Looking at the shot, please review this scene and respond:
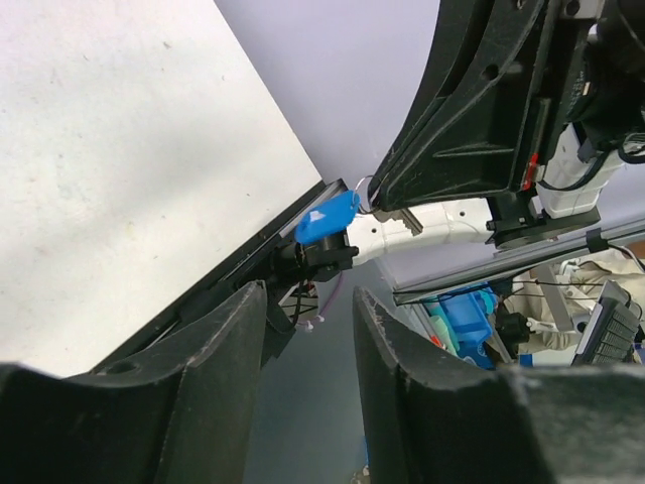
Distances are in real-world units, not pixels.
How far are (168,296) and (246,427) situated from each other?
0.404 m

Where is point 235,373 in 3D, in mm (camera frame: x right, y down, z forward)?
(-21, 32, 99)

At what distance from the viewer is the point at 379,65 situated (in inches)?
28.16

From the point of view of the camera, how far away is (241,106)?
694mm

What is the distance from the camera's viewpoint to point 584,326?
74.0 centimetres

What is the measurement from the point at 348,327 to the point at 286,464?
26.5 centimetres

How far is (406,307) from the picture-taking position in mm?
916

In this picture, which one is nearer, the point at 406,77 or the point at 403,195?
the point at 403,195

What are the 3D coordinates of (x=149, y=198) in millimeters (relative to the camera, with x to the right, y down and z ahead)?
(-218, -62, 504)

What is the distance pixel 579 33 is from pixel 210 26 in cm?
67.1

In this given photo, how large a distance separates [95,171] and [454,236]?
454mm

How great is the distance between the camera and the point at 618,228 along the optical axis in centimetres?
64.6

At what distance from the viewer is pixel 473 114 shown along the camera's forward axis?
201 millimetres

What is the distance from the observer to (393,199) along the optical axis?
7.64 inches

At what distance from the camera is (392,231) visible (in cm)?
54.0

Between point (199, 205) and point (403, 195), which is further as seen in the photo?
point (199, 205)

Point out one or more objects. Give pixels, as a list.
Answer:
- keyring (329, 217)

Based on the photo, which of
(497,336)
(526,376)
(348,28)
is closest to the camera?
(526,376)
